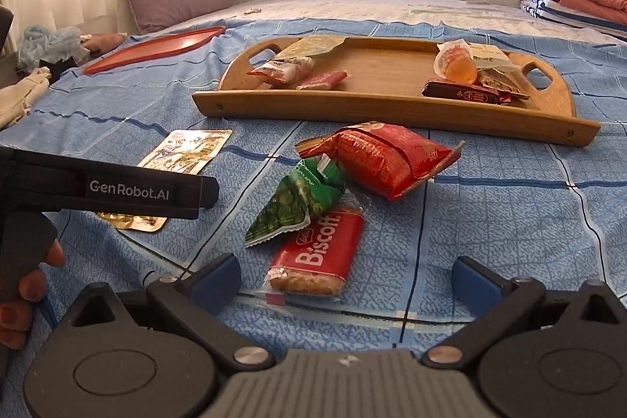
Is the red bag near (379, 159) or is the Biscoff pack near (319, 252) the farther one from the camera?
The red bag is further away.
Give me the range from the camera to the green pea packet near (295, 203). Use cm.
Roughly 15.8 cm from the viewpoint.
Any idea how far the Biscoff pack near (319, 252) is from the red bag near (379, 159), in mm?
Estimated: 60 mm.
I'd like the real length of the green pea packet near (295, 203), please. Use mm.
Estimated 65 mm.
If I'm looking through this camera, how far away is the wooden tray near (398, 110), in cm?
It's about 26.4 cm away.
